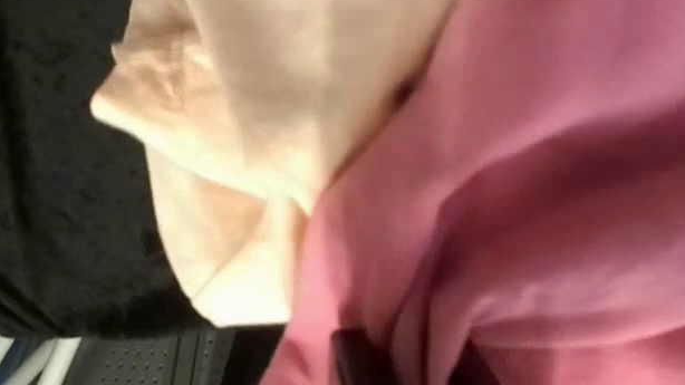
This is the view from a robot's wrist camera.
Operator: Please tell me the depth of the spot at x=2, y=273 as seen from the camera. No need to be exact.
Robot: That's 52 centimetres.
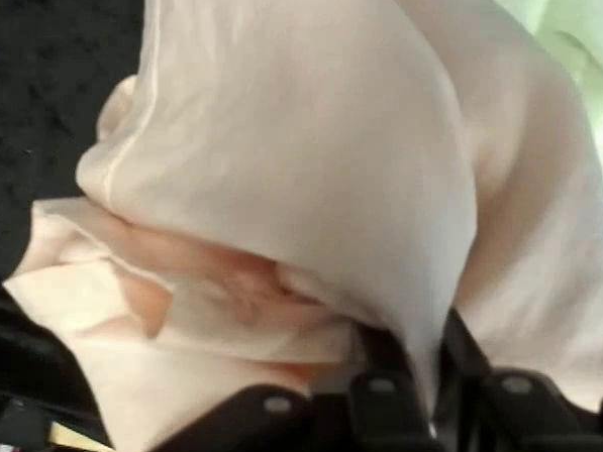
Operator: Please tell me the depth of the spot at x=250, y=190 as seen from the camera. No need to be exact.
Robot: That's 16 centimetres.
